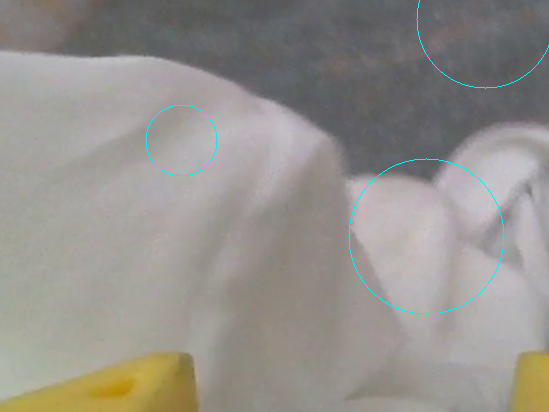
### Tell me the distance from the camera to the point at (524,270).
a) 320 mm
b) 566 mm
a)

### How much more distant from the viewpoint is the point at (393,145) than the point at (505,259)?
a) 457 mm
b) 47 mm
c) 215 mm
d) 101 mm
d)

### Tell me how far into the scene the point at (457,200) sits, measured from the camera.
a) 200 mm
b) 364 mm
b)

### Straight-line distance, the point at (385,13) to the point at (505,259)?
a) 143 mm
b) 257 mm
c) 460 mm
b)

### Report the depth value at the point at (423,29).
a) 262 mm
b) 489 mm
b)

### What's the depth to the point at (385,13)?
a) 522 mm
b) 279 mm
a)

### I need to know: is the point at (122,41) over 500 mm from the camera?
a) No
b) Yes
b)

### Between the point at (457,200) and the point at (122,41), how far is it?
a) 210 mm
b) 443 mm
b)

